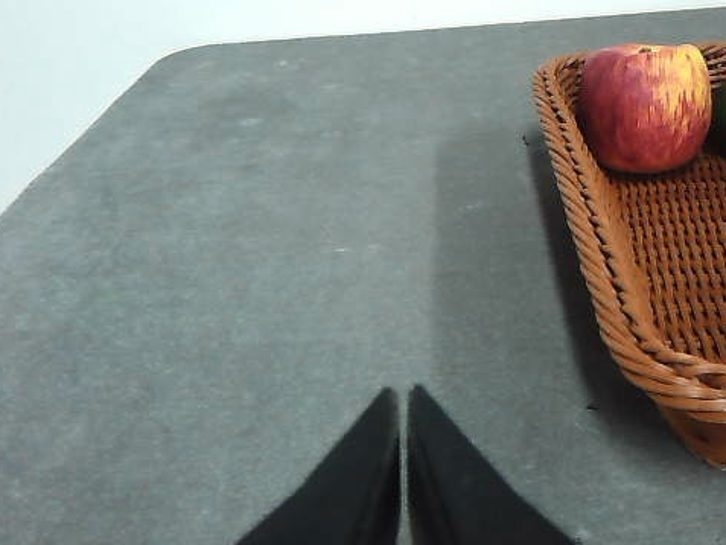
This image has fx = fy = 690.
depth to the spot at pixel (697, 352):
27.0 cm
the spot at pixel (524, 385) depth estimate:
28.1 cm
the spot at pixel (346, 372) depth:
30.1 cm
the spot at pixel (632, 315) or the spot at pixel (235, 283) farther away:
the spot at pixel (235, 283)
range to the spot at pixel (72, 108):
76.5 cm
